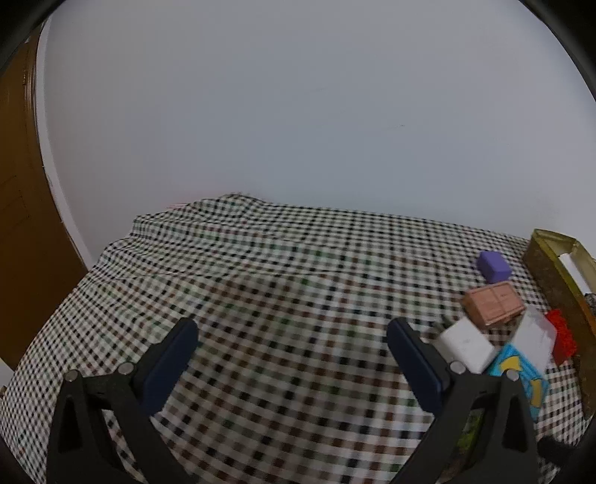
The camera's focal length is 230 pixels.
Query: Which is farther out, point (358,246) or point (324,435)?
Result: Point (358,246)
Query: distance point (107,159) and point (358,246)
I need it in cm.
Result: Approximately 65.5 cm
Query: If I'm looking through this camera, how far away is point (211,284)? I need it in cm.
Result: Approximately 21.9 cm
